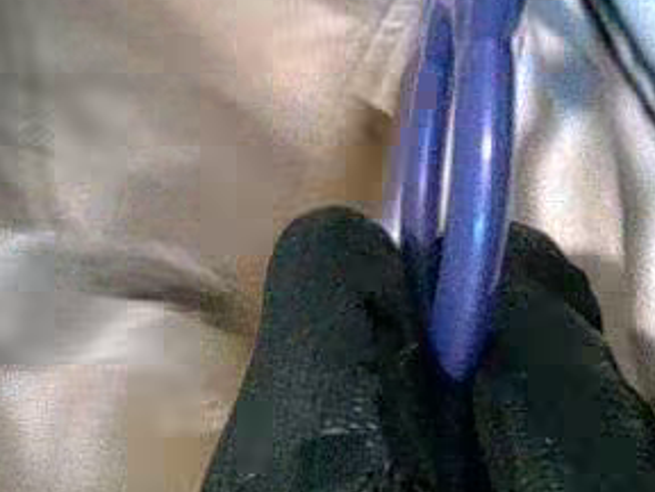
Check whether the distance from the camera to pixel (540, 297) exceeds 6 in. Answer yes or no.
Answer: No.
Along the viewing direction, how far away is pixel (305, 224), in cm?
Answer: 8.4 cm.
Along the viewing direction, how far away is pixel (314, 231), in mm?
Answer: 83 mm.
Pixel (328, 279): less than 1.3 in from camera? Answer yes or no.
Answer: No.
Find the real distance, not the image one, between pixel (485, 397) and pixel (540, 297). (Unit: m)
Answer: 0.012 m.
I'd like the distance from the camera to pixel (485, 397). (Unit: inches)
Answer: 2.7 in.
